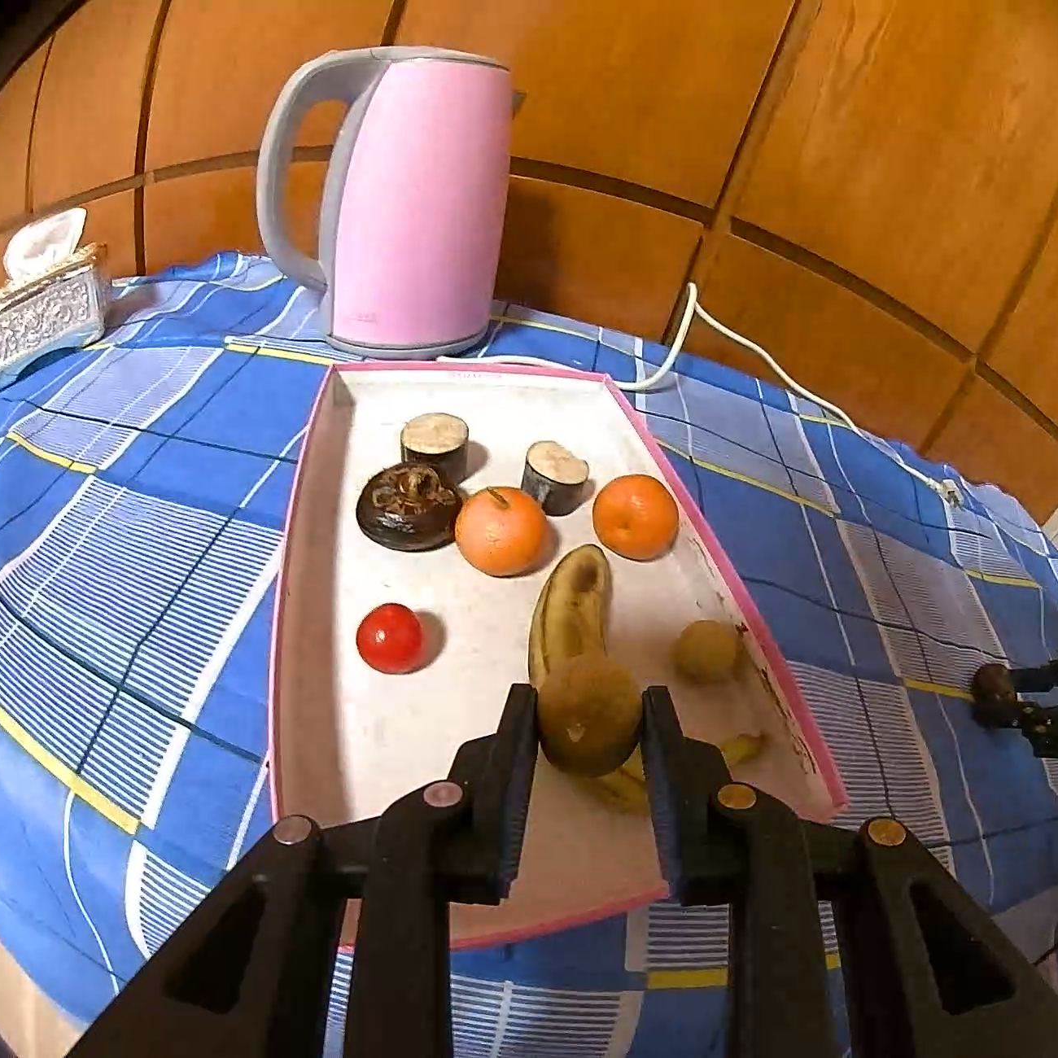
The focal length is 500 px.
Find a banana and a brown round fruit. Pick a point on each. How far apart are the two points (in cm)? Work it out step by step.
Banana: at (570, 615), depth ≈ 18.4 cm
Brown round fruit: at (588, 706), depth ≈ 10.8 cm
Offset in the image plane ≈ 1.5 cm
Depth offset = 18.4 − 10.8 = 7.6 cm
Total distance = √(offset in the image plane² + depth offset²) = √(1.5² + 7.6²) = 7.7 cm
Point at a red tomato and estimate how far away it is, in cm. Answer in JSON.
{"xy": [388, 637], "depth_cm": 16.3}
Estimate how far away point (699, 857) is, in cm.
6.7
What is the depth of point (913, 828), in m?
0.185
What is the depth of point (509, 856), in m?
0.071
